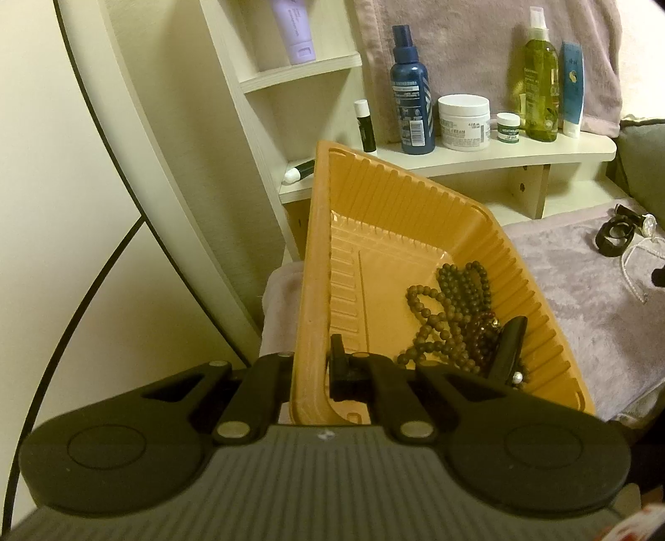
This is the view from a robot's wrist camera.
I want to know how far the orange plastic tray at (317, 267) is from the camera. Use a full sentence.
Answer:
The scene depth at the orange plastic tray at (317, 267) is 0.143 m.
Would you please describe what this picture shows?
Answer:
A gripper is at the edge of a yellow-orange tray holding dark beads, with toiletries on a pale shelf behind it and a greyish-mauve cloth nearby.
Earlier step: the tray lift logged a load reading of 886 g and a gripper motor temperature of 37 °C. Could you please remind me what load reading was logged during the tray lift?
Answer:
886 g
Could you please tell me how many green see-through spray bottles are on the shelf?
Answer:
There is one green see-through spray bottle on the shelf.
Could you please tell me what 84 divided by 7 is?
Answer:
84 divided by 7 is 12.
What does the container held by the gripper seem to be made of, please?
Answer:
Ribbed plastic
